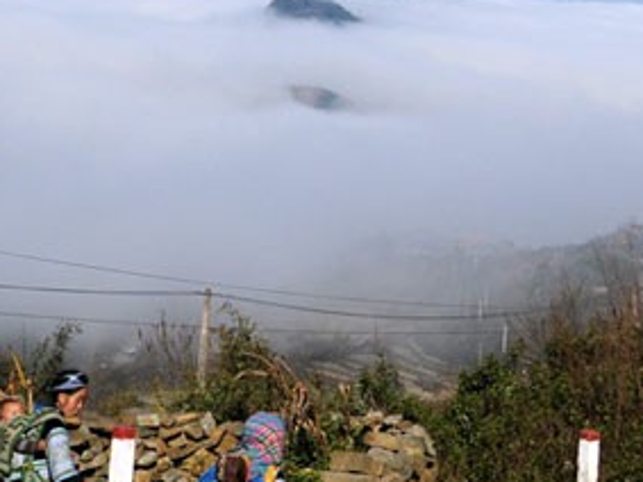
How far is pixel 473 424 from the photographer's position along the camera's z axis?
785 inches

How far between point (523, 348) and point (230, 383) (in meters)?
7.07

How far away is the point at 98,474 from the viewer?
15.1 m

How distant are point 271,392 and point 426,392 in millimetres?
11159

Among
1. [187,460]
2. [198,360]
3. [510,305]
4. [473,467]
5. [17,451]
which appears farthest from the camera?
[510,305]

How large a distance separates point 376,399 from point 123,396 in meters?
2.80

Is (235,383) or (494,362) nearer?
(235,383)

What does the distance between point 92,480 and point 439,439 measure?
5320mm

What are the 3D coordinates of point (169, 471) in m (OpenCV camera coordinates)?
(-1.31, 1.99, 15.30)

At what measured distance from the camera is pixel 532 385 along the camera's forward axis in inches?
829

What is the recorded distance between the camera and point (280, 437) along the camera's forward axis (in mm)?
9719

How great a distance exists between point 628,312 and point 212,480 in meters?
13.6

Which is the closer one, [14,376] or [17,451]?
[17,451]

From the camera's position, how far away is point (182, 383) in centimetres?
1966

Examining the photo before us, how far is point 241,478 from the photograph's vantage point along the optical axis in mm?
9417

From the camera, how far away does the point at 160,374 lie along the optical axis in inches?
1029

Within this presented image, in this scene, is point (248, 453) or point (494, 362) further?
point (494, 362)

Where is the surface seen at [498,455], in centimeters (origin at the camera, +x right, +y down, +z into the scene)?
(191, 232, 1916)

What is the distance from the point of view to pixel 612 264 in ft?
105

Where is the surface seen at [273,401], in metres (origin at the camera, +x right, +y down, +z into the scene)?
(-0.45, 1.51, 16.73)

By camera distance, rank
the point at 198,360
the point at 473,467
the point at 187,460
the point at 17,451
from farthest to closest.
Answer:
the point at 198,360 > the point at 473,467 > the point at 187,460 > the point at 17,451

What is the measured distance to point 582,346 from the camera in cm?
2170

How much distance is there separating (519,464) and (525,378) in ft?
8.38
